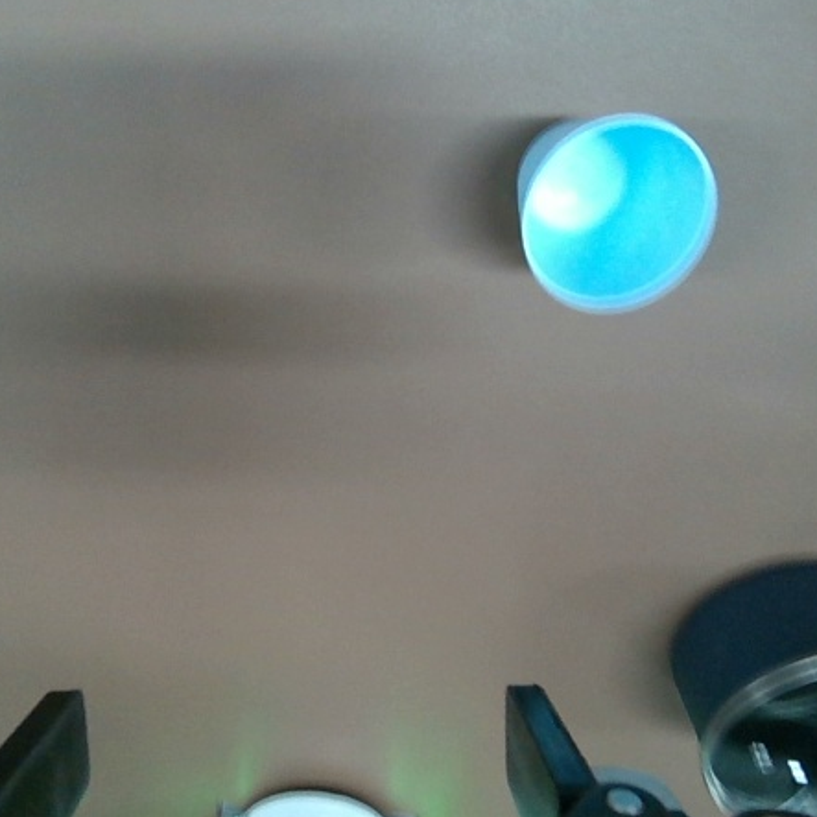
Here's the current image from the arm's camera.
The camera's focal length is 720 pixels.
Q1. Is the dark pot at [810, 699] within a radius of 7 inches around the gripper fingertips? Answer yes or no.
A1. no

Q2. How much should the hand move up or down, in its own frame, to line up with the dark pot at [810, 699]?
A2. down: 5.0 inches

